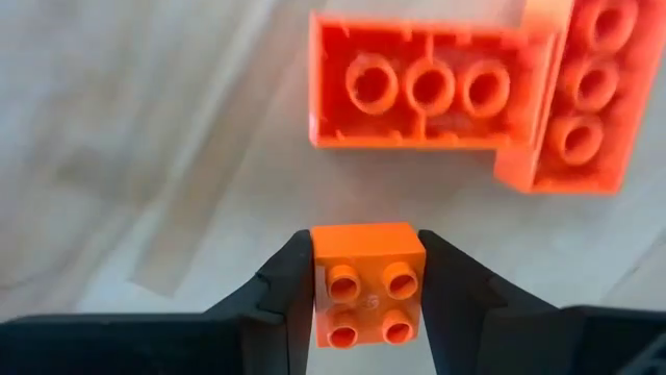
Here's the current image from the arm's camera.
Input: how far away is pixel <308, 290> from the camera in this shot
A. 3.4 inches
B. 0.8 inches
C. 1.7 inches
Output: A
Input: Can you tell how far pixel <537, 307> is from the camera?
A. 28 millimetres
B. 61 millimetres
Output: B
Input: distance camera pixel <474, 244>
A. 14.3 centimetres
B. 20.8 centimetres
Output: A
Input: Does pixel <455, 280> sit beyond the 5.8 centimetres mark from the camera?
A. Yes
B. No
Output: A
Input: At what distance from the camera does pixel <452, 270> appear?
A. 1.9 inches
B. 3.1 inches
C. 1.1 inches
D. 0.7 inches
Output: B
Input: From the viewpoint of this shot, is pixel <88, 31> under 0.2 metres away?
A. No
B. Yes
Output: B
